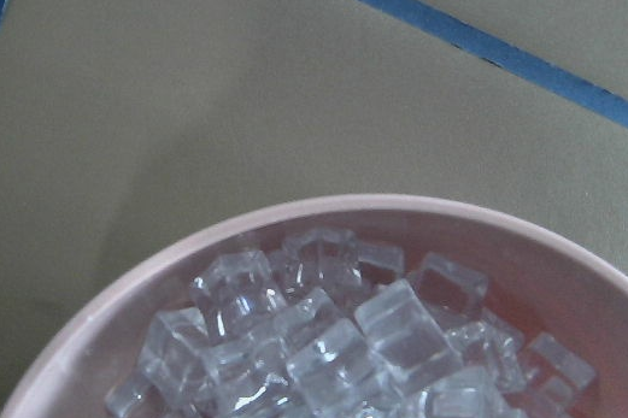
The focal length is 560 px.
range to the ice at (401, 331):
16.4 cm.
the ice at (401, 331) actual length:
2.9 cm.
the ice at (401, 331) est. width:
1.9 cm.
